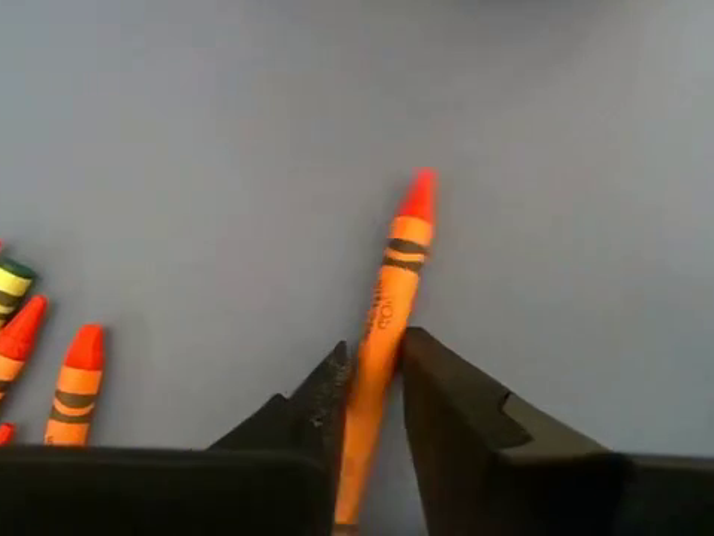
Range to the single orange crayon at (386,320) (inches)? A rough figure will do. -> 4 inches
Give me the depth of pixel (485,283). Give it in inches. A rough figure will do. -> 4 inches
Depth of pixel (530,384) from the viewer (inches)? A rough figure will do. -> 4 inches
